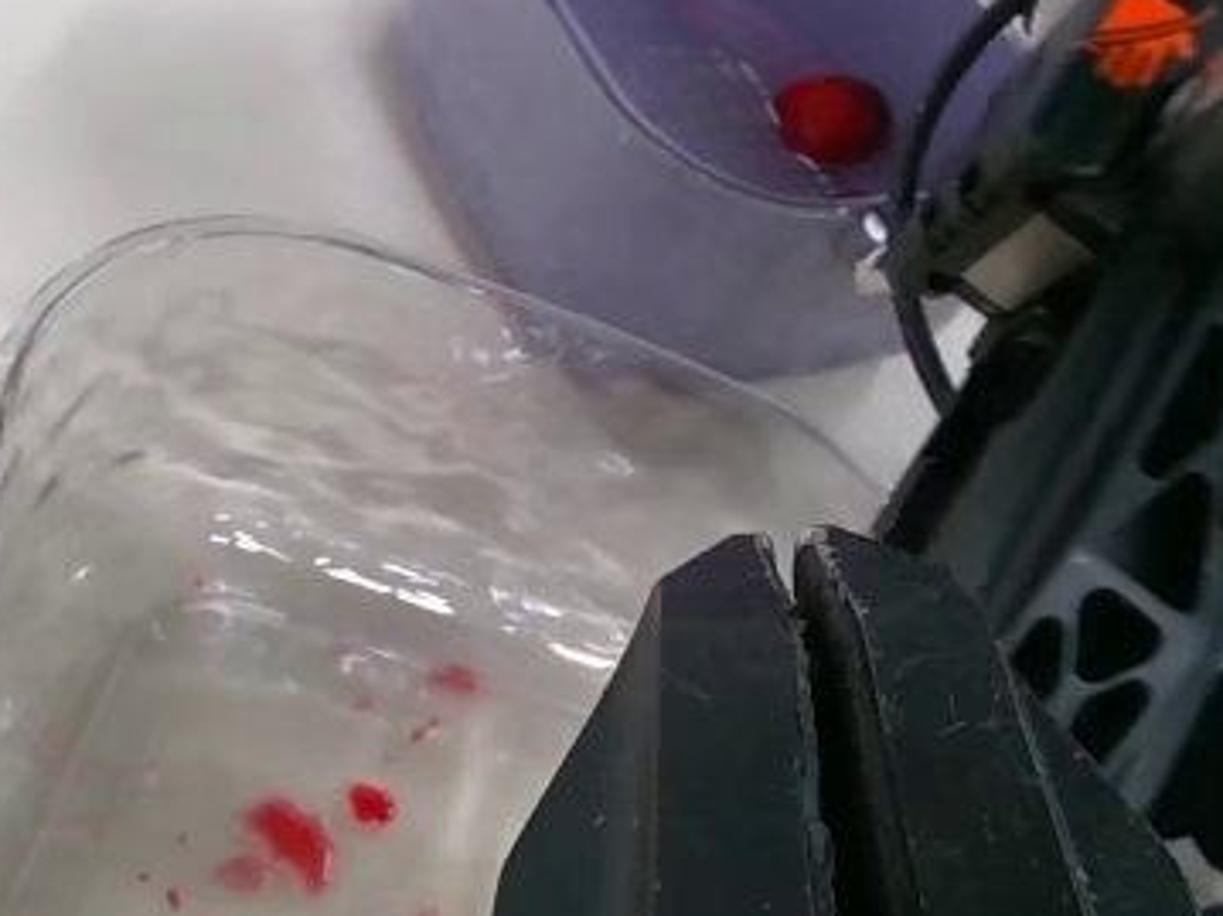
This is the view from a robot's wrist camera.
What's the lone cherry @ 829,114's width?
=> 33 mm
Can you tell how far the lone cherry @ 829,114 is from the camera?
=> 384 mm
